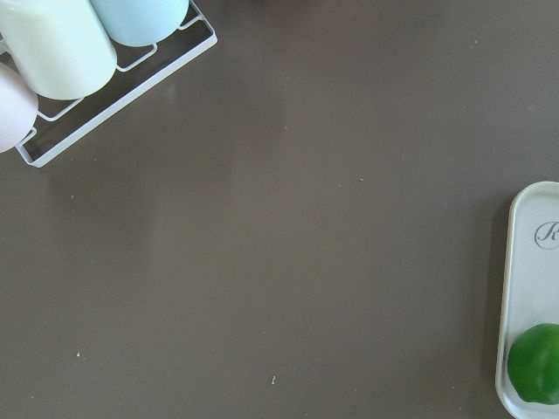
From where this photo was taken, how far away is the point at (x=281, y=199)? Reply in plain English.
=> The point at (x=281, y=199) lies at roughly 40 centimeters from the camera.
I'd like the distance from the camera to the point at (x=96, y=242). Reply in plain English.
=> Seen from the camera, the point at (x=96, y=242) lies at a depth of 40 centimeters.
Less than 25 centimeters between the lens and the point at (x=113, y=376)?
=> no
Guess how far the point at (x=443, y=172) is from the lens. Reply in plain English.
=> The distance between the camera and the point at (x=443, y=172) comes out to 40 centimeters.
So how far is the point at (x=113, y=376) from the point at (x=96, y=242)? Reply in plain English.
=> The segment joining the point at (x=113, y=376) and the point at (x=96, y=242) has a length of 13 centimeters.
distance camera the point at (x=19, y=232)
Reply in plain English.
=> The point at (x=19, y=232) lies at roughly 40 centimeters from the camera.
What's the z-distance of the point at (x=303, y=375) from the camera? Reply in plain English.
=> The z-distance from the camera to the point at (x=303, y=375) is 38 centimeters.
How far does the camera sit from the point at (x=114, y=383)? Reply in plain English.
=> Seen from the camera, the point at (x=114, y=383) lies at a depth of 38 centimeters.
